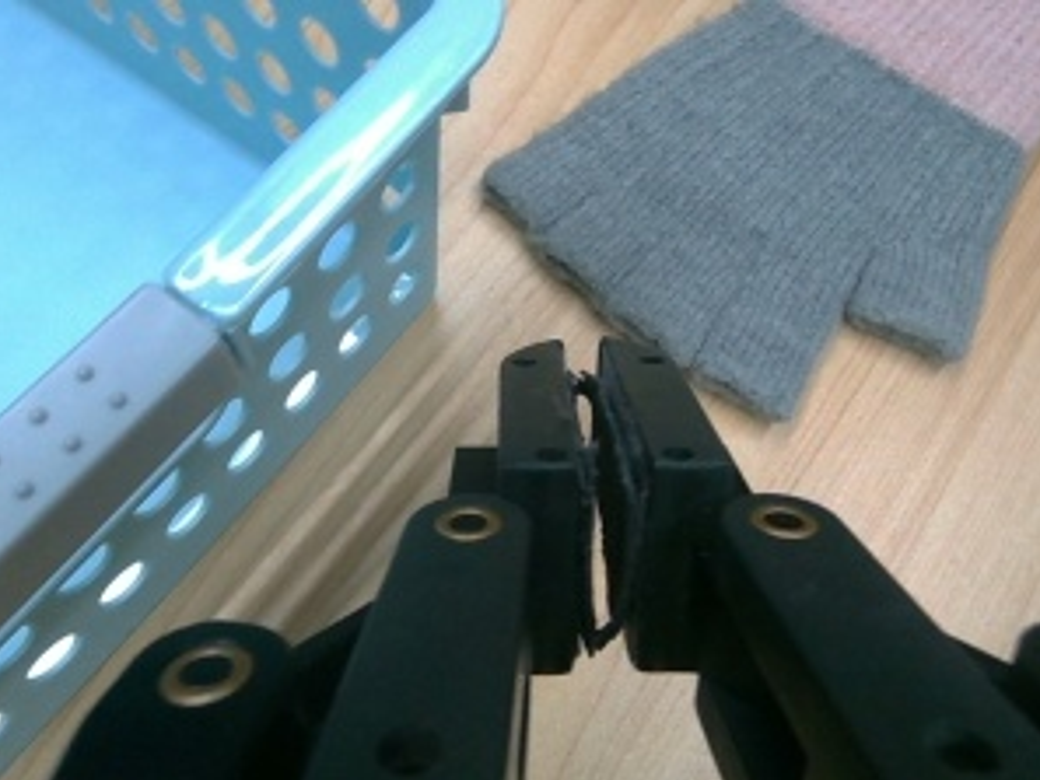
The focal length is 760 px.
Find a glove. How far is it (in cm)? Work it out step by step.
Pixel: (768, 194)
Edge pixels: (615, 85), (993, 243)
Size in pixels = sqrt((993 - 615)^2 + (243 - 85)^2) = 410 px
Real size ≈ 10.2 cm
Depth = focal length * real size / size in pixels = 760 * 10.2 / 410 = 18.9 cm
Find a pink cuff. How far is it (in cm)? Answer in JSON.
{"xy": [996, 54], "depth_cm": 19.9}
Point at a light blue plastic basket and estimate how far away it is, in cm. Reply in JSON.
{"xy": [61, 386], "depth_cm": 7.6}
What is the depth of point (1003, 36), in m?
0.201
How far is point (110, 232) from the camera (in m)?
0.177
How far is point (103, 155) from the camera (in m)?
0.184
